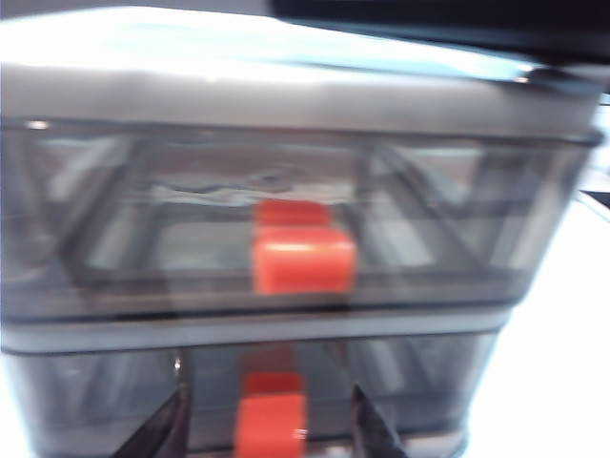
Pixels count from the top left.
Please estimate how far the surface at (550, 417) lies from the surface at (372, 420).
Approx. 0.168 m.

Please estimate how far the surface at (373, 423) lies from the surface at (592, 303).
Approx. 0.277 m.

Please estimate how far the surface at (520, 343) lies from the surface at (509, 420).
Approx. 0.062 m.

Looking at this photo, would you say the surface at (373, 423) is nearer to the camera than the surface at (520, 343)?
Yes.

distance camera the surface at (509, 420)
Approx. 0.204 m.

How far away does the surface at (550, 417) sit from the point where this was shot?
Approx. 0.207 m.

Which is closer to the camera if you compare the surface at (559, 282) and the surface at (372, 420)?
The surface at (372, 420).

